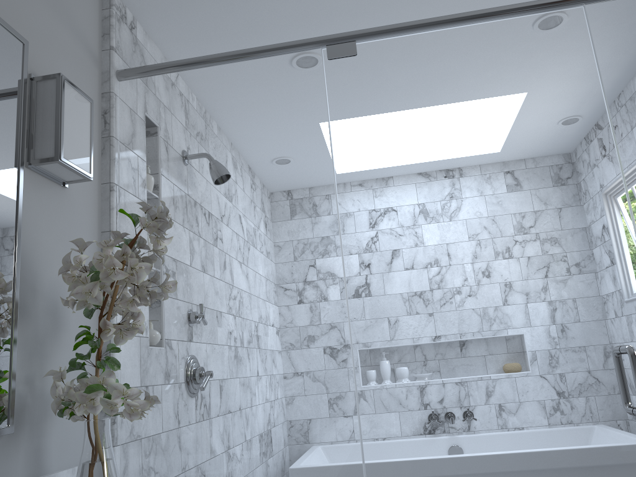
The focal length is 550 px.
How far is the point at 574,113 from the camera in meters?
6.05

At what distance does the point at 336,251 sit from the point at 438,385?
1.95 m

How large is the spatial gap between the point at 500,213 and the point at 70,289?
5.67 m

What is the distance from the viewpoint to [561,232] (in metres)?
6.00

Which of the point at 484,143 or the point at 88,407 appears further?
the point at 484,143

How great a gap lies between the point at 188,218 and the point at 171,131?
1062 mm

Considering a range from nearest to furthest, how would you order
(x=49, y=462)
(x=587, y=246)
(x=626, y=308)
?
(x=49, y=462) → (x=626, y=308) → (x=587, y=246)

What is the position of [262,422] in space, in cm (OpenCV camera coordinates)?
(-52, 171, 515)

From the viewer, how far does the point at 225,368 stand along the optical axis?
499cm

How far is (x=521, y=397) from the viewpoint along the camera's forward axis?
5.16 metres

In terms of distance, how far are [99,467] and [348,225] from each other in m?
5.51

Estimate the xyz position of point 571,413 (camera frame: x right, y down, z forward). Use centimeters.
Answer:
(231, 159, 502)

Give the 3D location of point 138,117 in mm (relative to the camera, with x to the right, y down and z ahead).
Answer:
(-1904, -1286, 5834)

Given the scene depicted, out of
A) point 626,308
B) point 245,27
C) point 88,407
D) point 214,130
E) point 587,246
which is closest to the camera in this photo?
point 88,407

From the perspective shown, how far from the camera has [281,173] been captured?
22.6 ft

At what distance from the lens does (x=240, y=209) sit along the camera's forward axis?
630 centimetres

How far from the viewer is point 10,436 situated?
1.25 metres

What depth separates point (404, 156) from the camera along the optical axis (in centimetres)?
673

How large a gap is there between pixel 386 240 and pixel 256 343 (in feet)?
6.41

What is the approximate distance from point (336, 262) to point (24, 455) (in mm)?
5241

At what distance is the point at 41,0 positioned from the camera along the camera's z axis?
1574 mm

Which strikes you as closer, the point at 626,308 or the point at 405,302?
the point at 626,308

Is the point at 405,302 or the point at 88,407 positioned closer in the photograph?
the point at 88,407
